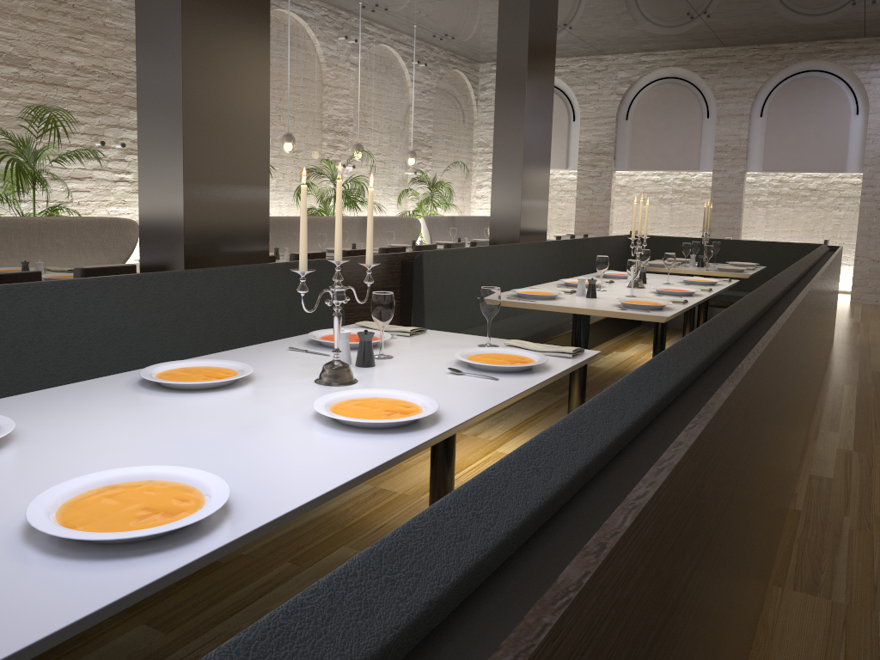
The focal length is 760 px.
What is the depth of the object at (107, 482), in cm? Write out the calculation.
Opposite edges: (25, 513), (228, 494)
True size ~ 34.7 cm
Size in the image = sqrt((228 - 25)**2 + (513 - 494)**2) = 204 px
Distance from the camera = focal length * true size / size in the image = 760 * 34.7 / 204 = 129.3 cm
